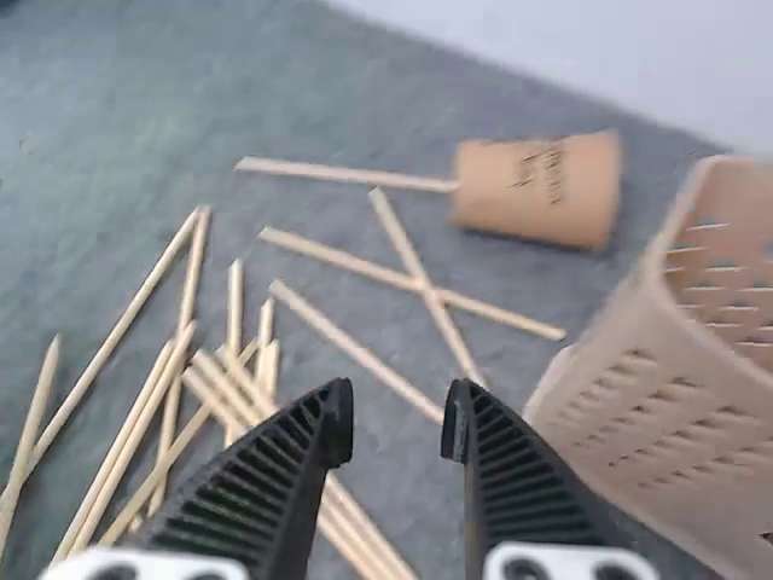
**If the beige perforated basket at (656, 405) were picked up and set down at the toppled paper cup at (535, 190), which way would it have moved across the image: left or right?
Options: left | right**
left

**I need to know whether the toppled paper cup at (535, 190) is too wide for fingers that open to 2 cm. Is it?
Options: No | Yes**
Yes

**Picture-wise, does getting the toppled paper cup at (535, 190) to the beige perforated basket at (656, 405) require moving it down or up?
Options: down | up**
down

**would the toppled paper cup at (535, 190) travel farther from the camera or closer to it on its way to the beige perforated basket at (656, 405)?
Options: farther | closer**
closer

